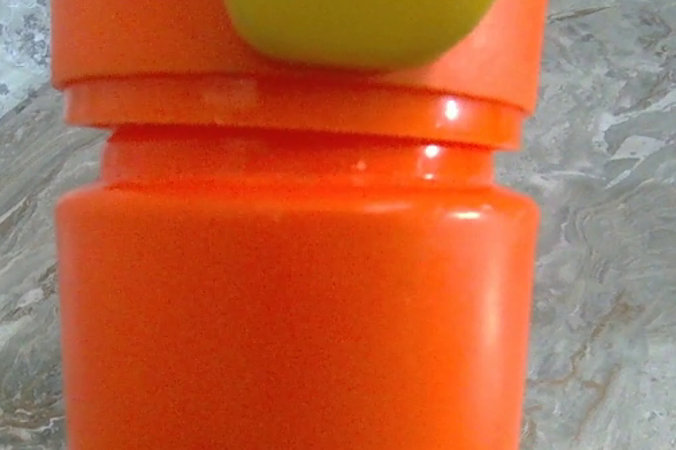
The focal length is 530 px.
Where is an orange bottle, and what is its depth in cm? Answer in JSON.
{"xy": [294, 253], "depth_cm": 4.4}
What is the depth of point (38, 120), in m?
0.483
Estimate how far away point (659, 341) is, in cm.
25.3
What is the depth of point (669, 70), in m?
0.385
